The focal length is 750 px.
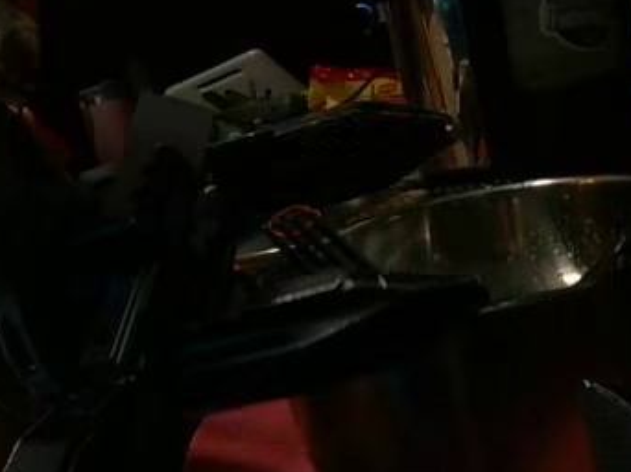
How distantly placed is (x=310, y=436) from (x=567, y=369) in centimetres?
7.8

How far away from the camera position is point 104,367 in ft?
0.560

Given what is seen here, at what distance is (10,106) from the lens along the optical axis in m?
0.189

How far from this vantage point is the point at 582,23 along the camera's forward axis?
1.686ft

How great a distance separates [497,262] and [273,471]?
11.2 cm

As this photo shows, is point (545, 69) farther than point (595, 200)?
Yes

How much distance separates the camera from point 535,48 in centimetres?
51.3

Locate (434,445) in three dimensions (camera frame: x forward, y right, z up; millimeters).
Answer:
(189, 30, -54)

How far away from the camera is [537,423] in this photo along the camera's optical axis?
0.185m

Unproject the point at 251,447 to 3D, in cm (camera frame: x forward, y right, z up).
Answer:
(27.2, -2.4, -7.8)

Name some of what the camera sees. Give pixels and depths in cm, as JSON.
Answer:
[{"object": "bowl", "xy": [523, 323], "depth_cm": 17.7}]

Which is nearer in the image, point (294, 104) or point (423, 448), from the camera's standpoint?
point (423, 448)

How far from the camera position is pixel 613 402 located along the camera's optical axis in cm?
9.8

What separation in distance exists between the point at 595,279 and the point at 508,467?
5.2 cm

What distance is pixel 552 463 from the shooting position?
0.617 feet

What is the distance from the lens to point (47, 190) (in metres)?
0.201

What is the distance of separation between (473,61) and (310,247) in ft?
1.220

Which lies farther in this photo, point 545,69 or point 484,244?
point 545,69
